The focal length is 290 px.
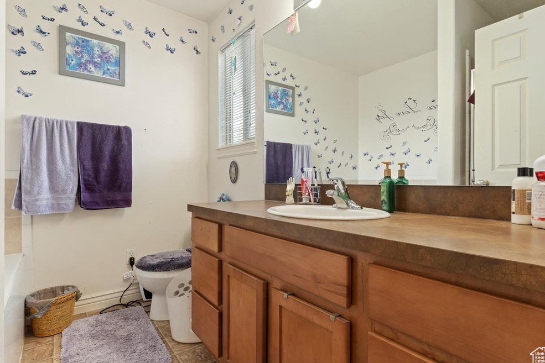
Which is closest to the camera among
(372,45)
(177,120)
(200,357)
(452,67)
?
(452,67)

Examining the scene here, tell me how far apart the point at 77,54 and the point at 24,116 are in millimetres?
585

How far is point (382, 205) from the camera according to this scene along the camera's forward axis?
3.94 ft

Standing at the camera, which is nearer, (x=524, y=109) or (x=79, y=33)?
(x=524, y=109)

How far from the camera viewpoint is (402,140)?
125cm

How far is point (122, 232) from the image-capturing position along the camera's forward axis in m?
2.26

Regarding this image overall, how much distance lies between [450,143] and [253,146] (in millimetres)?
1264

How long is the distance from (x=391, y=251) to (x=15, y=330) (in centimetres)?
172

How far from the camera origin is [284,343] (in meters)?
0.94

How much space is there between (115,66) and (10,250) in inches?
57.8

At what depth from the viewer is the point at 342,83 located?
148cm

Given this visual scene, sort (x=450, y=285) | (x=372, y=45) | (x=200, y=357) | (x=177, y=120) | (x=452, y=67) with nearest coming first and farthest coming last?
(x=450, y=285) → (x=452, y=67) → (x=372, y=45) → (x=200, y=357) → (x=177, y=120)

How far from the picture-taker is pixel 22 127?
6.08ft

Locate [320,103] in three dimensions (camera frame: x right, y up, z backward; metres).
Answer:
(0.27, 0.44, -1.60)

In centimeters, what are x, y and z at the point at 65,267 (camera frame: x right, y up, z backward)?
(-148, -61, -204)

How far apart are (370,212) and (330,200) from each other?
1.42 ft

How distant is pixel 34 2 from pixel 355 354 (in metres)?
2.72

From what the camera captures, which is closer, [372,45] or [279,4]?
[372,45]

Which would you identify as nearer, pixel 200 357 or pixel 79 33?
pixel 200 357

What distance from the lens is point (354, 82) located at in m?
1.42

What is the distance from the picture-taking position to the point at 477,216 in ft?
3.28

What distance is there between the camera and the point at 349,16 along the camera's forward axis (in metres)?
1.46

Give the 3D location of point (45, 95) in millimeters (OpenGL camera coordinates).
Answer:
(-1556, 590, -1962)
